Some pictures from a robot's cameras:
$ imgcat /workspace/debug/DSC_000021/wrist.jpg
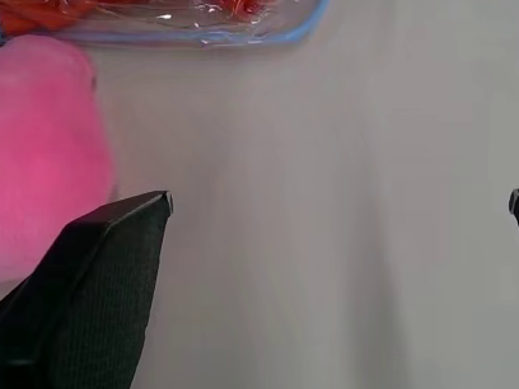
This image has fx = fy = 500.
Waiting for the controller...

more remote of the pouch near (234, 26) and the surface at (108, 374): The pouch near (234, 26).
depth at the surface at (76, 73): 16 cm.
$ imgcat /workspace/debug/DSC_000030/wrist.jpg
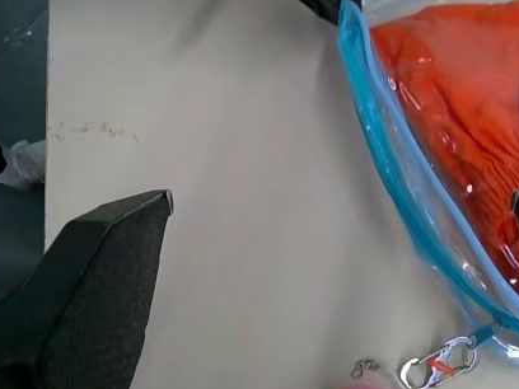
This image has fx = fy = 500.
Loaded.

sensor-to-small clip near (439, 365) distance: 21 cm.
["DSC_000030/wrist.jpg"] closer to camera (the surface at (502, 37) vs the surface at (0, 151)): The surface at (502, 37).
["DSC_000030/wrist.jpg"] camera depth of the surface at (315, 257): 24 cm.
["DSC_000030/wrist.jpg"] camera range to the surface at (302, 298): 23 cm.
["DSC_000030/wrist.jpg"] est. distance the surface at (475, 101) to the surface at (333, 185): 9 cm.
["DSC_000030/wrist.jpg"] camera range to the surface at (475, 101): 25 cm.
